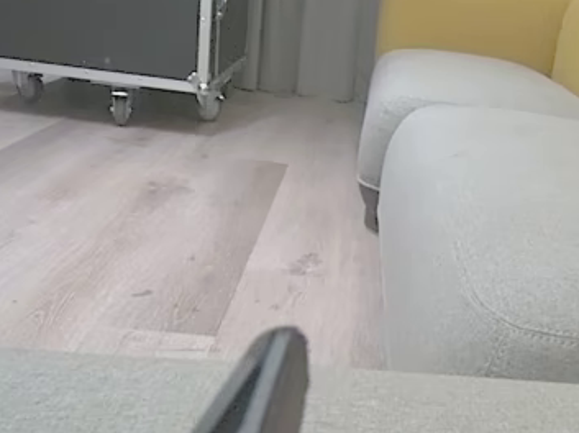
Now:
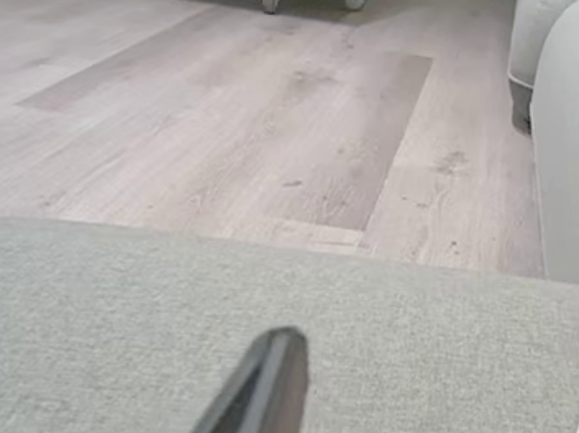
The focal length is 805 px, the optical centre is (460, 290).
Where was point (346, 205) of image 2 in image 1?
[198, 312]
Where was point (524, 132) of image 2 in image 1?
[373, 231]
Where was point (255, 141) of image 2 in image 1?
[103, 253]
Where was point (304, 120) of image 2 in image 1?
[155, 230]
